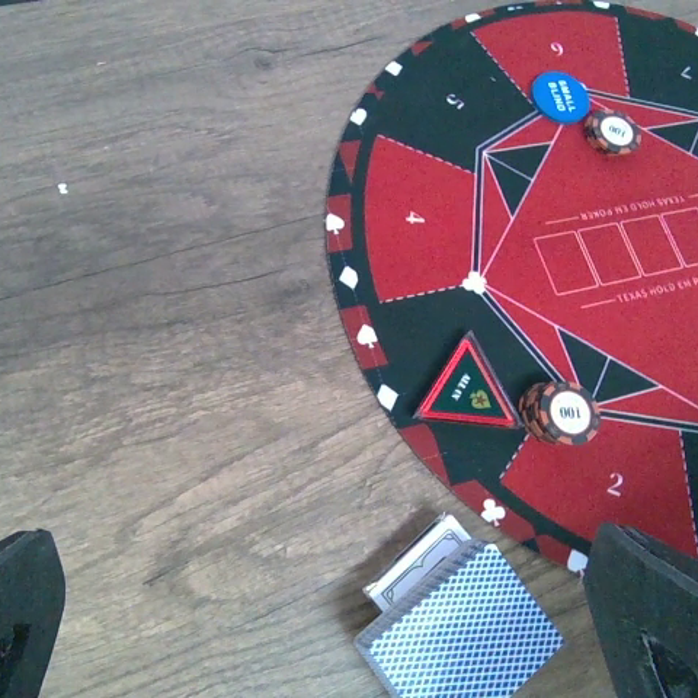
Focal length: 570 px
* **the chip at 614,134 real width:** 4.4 centimetres
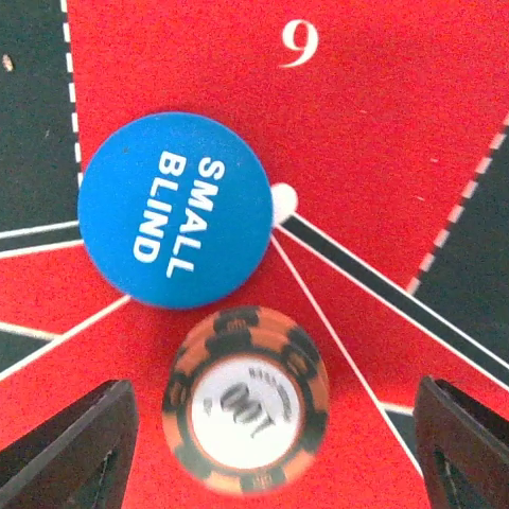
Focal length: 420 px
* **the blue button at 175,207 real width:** 4.7 centimetres
